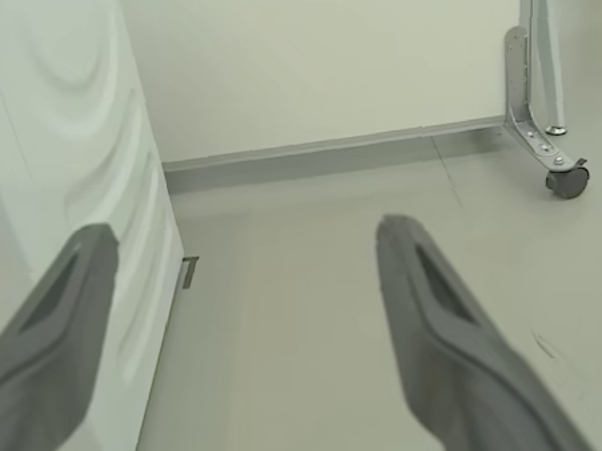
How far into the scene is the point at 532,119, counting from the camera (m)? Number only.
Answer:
1.189
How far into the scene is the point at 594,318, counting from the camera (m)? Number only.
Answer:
0.836
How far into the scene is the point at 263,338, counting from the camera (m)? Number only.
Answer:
0.878
